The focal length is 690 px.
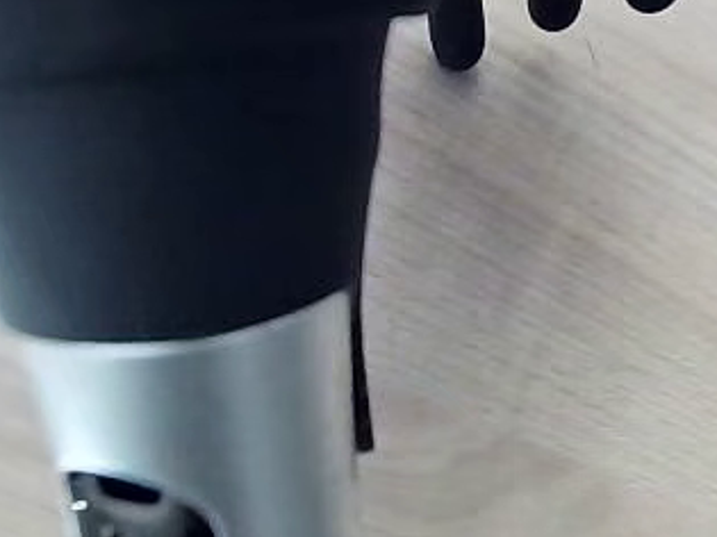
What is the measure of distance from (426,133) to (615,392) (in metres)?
0.102

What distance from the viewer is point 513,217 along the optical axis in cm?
20.7

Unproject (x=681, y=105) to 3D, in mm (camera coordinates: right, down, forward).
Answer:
(111, -56, 218)

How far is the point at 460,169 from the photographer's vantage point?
0.665 feet

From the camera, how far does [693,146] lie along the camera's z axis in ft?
0.720

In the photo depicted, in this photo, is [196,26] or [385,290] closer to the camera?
[196,26]

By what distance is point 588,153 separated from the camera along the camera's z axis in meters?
0.212

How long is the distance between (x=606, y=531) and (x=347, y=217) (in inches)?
7.32

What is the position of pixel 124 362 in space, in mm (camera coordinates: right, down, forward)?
(-19, 7, 60)

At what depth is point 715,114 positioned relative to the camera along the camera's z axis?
221mm

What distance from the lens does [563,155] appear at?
210 millimetres

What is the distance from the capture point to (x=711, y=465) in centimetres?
22.0

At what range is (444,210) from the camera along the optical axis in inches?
7.95

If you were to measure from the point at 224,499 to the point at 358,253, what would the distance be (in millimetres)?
26

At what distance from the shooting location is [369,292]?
0.648ft

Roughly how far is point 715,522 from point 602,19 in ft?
0.562

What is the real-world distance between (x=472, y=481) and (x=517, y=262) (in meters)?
0.065

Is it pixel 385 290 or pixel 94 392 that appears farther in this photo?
pixel 385 290

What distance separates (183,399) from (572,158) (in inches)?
6.98

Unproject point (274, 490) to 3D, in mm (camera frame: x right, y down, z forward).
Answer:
(-7, 20, 65)

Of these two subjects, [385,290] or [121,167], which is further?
[385,290]
